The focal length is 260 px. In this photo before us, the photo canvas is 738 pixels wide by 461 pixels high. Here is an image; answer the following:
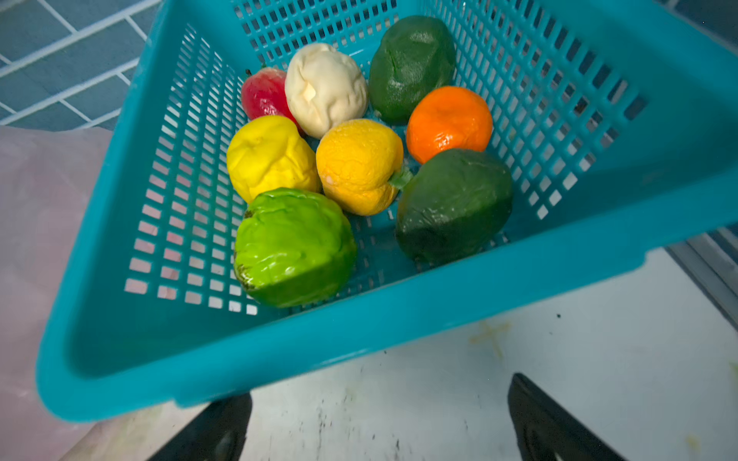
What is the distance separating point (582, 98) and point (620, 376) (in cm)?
13.9

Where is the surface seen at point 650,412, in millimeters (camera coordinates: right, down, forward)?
(137, 80, 129)

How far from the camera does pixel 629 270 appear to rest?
70 mm

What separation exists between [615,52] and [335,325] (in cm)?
15.5

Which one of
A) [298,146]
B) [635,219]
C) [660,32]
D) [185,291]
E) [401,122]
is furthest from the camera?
[401,122]

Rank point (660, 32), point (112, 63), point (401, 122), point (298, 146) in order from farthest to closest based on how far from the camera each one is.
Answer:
point (112, 63) > point (401, 122) > point (298, 146) > point (660, 32)

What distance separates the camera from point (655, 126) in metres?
0.103

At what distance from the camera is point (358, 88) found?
21.2 centimetres

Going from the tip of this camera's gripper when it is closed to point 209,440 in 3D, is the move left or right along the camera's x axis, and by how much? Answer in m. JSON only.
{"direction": "left", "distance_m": 0.044}

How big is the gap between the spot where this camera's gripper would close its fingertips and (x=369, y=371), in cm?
7.9

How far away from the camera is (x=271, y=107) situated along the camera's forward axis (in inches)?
8.68

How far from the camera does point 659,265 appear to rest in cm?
15.7

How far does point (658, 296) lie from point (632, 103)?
0.350 ft

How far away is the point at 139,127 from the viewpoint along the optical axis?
0.159 m

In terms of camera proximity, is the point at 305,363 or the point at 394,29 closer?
the point at 305,363

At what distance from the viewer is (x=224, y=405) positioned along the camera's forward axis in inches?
3.11

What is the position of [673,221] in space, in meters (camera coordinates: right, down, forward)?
(0.083, -0.005, 0.072)

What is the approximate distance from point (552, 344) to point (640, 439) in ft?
0.163

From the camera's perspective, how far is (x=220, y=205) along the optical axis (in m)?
0.191

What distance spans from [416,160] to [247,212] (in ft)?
0.398

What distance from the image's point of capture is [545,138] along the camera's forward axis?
0.497 ft

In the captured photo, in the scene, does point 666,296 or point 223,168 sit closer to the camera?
point 666,296

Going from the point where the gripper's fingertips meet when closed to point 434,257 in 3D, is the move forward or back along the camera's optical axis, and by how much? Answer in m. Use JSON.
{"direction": "forward", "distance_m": 0.062}

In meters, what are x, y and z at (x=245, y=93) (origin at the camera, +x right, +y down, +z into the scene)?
(-0.114, -0.120, 0.228)

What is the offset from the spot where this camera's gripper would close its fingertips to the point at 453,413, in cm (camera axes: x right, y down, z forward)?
(4.6, 4.3, 5.5)

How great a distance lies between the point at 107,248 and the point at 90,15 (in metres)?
0.369
